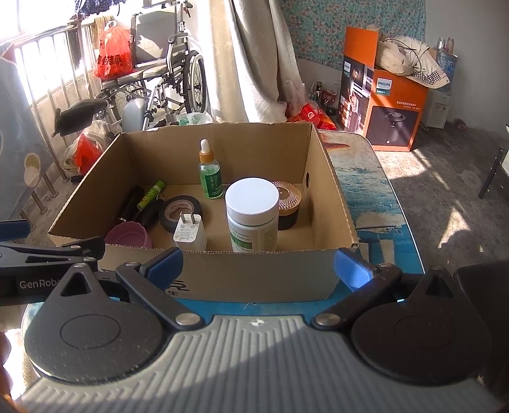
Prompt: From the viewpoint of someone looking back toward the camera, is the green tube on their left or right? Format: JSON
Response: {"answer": "right"}

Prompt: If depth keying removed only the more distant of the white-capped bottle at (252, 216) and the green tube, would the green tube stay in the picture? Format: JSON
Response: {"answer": "no"}

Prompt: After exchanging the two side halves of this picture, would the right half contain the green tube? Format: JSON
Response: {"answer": "yes"}

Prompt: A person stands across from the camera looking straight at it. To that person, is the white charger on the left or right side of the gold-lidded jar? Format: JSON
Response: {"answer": "right"}

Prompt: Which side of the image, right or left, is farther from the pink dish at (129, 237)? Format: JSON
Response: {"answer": "right"}

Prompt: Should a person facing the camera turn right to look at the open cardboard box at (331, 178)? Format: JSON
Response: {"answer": "no"}

